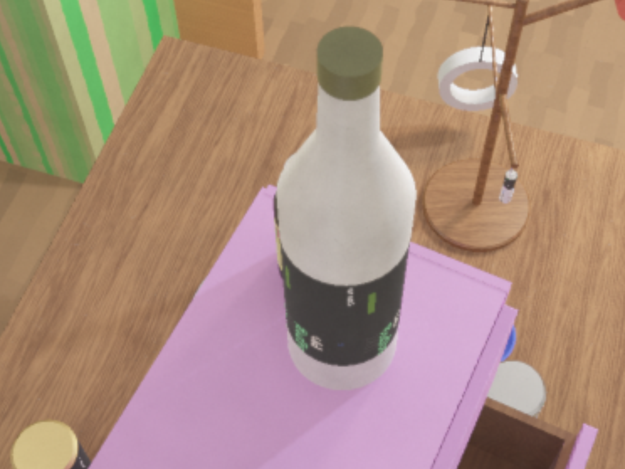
Find out if point (459, 199) is farther than 200 centimeters from the camera No.
Estimate how far from the lens the can @ (49, 461) is. A rough figure will do. 113 centimeters.
How far does the camera sit from point (76, 463)? A rough figure will do. 115 centimeters.
Based on this photo, what's the distance between point (74, 442) and the can @ (49, 461)? A rough figure will do. 3 centimeters.
depth from camera for point (224, 355)
A rough figure will do. 71 centimeters.
nearer the camera? point (189, 251) or point (74, 442) Point (74, 442).
point (488, 405) further from lens than point (456, 216) No.
If you stretched a string from point (189, 251) straight to point (456, 216), how long would it be? A rough figure will do. 37 centimeters.
